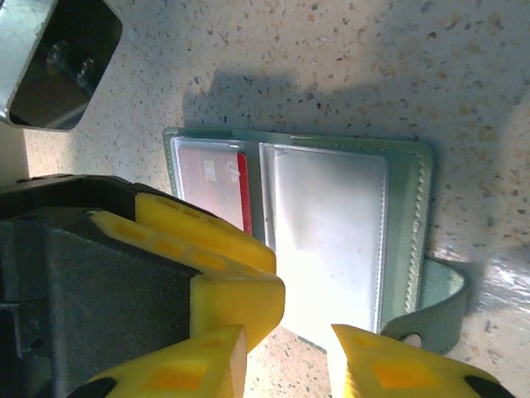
What's the hand-relative offset to the sleeved red credit card at pixel (213, 173)?
1. left by 0.037 meters; up by 0.013 meters; forward by 0.099 meters 2. right by 0.037 meters; up by 0.013 meters; forward by 0.099 meters
Answer: 1.
